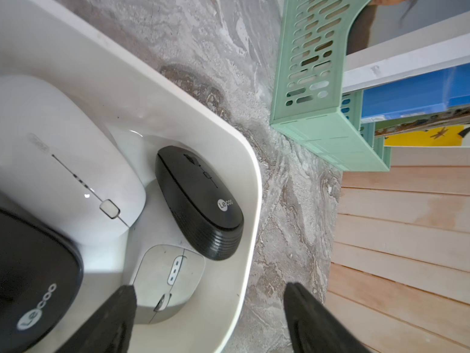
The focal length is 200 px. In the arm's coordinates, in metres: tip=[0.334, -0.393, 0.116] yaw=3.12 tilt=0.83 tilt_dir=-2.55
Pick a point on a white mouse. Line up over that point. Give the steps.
White mouse: at (20, 134)
Spot straight below the gripper: (147, 249)
Gap right in the image ~ -0.065 m
Gap up in the image ~ 0.072 m
Image right, in the arm's axes = (cos(yaw), sin(yaw)) = (cos(3.12), sin(3.12)) = (-1.000, 0.022)
Image up, in the arm's axes = (-sin(yaw), cos(yaw)) = (-0.022, -1.000)
Move = gap right * image right + gap up * image up = -0.065 * (-1.000, 0.022) + 0.072 * (-0.022, -1.000) = (0.063, -0.073) m
Target = tip + move = (0.334, -0.393) + (0.063, -0.073) = (0.397, -0.466) m
Length of the move = sqrt(0.063**2 + (-0.073)**2) = 0.096 m
Lined up before the move (within 0.02 m)? 0.096 >= 0.02, so no
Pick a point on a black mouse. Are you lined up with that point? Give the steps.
Black mouse: at (201, 203)
Spot straight below the gripper: (147, 249)
Gap right in the image ~ 0.029 m
Gap up in the image ~ 0.031 m
Image right, in the arm's axes = (cos(yaw), sin(yaw)) = (cos(3.12), sin(3.12)) = (-1.000, 0.022)
Image up, in the arm's axes = (-sin(yaw), cos(yaw)) = (-0.022, -1.000)
Move = gap right * image right + gap up * image up = 0.029 * (-1.000, 0.022) + 0.031 * (-0.022, -1.000) = (-0.030, -0.030) m
Target = tip + move = (0.334, -0.393) + (-0.030, -0.030) = (0.304, -0.423) m
Length of the move = sqrt((-0.030)**2 + (-0.030)**2) = 0.042 m
Lined up (within 0.02 m)? 0.042 >= 0.02, so no
